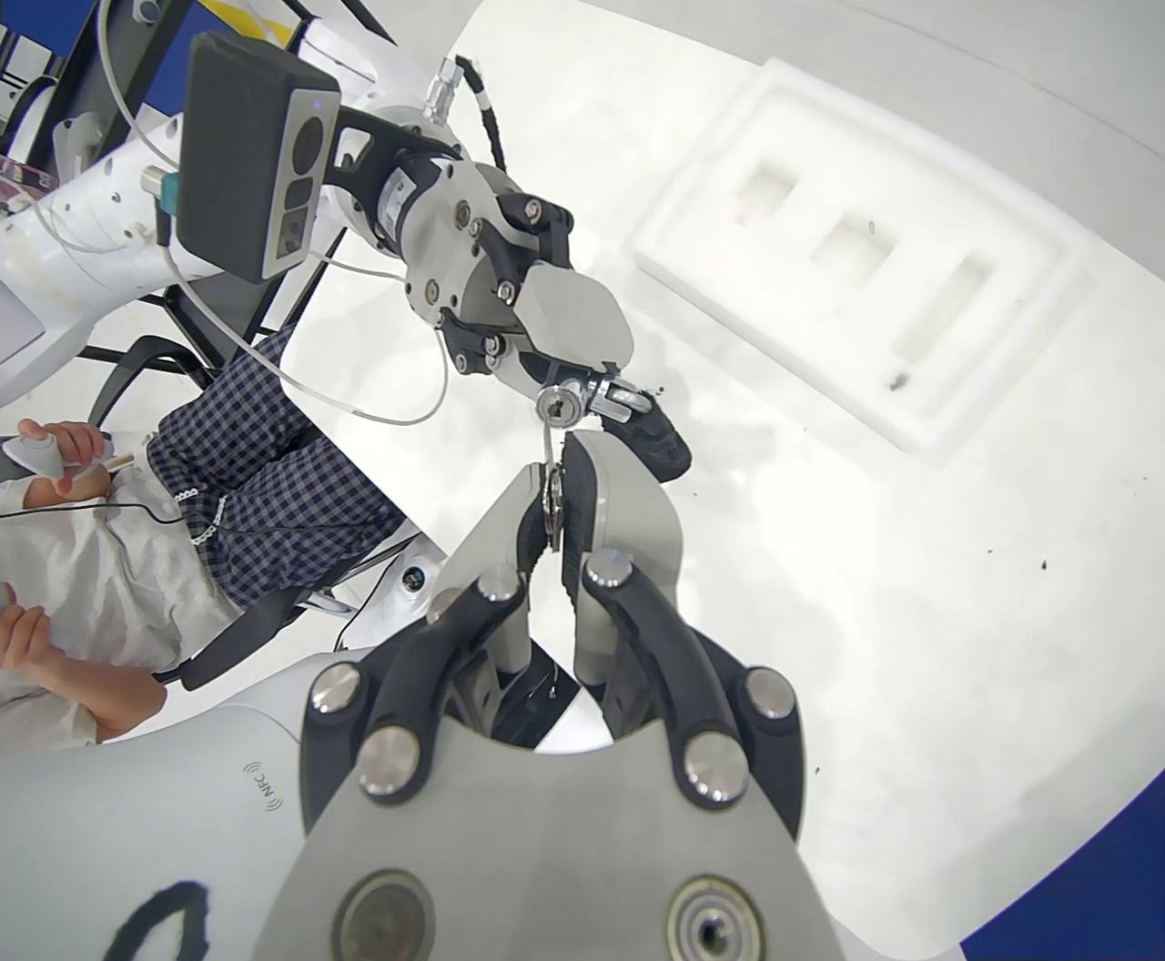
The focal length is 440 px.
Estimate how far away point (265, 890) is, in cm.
24.2
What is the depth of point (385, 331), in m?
0.540
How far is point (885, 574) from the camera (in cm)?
36.5
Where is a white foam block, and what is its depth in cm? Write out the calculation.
Location: (863, 251)
Opposite edges: (703, 137), (1017, 355)
Apparent size = sqrt((1017 - 703)^2 + (355 - 137)^2) = 382 px
True size ≈ 31.6 cm
Depth = focal length * true size / apparent size = 440 * 31.6 / 382 = 36.4 cm
